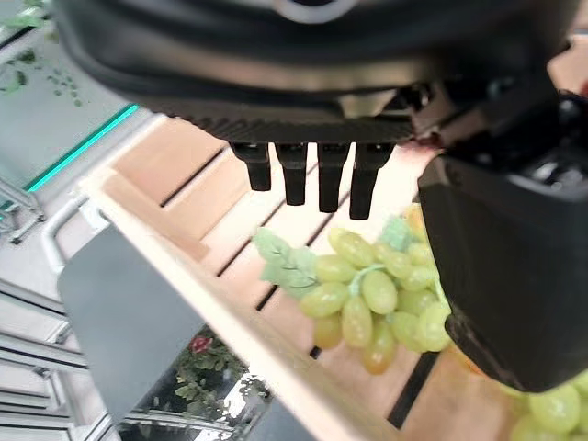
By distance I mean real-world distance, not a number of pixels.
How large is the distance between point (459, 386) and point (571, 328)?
12.0 cm

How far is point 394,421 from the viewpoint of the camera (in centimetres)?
15.8

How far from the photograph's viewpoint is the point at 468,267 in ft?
0.227

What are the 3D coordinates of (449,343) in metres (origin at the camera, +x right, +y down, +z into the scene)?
(0.084, 0.067, 0.166)

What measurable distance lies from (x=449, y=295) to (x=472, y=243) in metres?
0.022

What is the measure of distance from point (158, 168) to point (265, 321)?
0.604 feet

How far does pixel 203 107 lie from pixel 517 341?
96mm

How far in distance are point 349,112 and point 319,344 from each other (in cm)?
16.6

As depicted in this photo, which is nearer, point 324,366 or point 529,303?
point 529,303

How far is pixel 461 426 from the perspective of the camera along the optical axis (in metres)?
0.147

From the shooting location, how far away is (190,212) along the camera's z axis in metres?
0.289

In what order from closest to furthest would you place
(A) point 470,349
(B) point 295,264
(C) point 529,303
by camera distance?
(C) point 529,303, (A) point 470,349, (B) point 295,264

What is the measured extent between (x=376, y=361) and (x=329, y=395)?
0.077 m

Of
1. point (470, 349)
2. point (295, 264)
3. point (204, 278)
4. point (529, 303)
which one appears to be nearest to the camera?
point (529, 303)

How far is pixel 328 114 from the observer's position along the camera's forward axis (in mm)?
63

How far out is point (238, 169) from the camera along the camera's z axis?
0.308 metres

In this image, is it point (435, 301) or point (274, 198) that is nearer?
point (435, 301)

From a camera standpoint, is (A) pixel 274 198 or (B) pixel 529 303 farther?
(A) pixel 274 198

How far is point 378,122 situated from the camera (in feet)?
0.216

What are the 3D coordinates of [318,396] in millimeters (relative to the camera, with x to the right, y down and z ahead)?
(4, 56, 94)

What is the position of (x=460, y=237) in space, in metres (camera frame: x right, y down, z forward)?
(0.037, 0.002, 0.067)

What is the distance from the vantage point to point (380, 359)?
174 millimetres

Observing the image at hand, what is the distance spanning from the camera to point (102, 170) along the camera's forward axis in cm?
23.9
